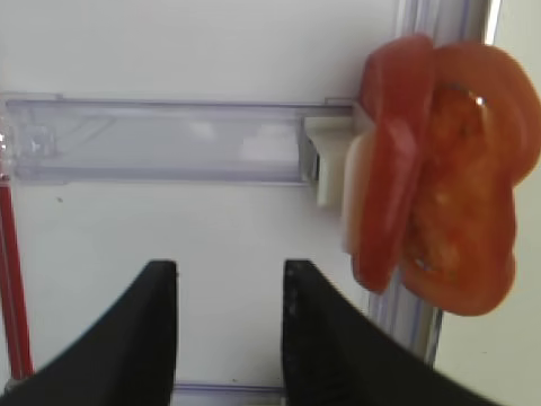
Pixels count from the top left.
The planar move that aligns the end effector with the tomato slice near (397, 86) is 5 cm to the right and 4 cm up.
From the hand's current position, the red strip near (3, 255) is to the left.
To be level with the tomato slice near (397, 86), the gripper must still advance 5 cm.
